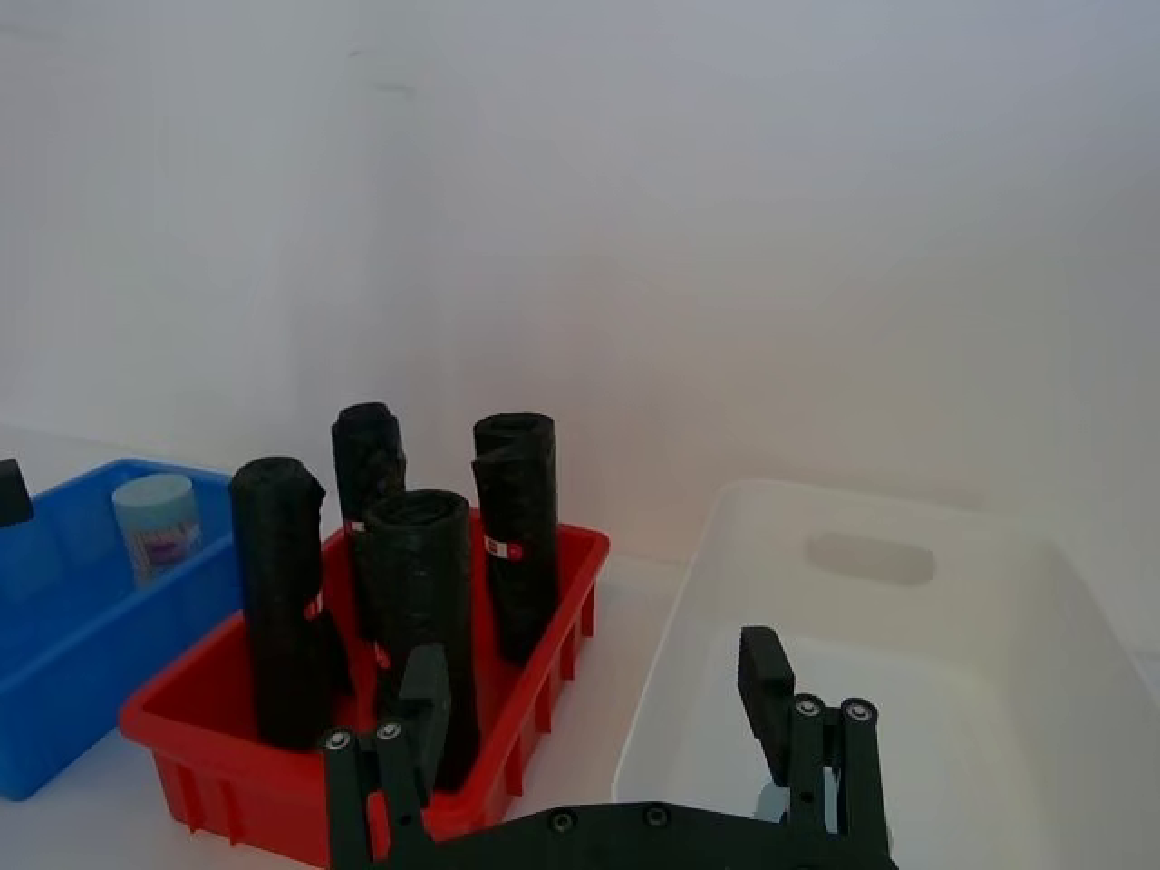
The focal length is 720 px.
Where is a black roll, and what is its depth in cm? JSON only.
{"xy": [513, 466], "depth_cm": 39.8}
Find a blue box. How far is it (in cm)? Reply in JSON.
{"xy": [86, 635], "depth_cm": 37.2}
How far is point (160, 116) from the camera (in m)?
0.59
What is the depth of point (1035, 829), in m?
0.35
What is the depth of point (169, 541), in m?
0.49
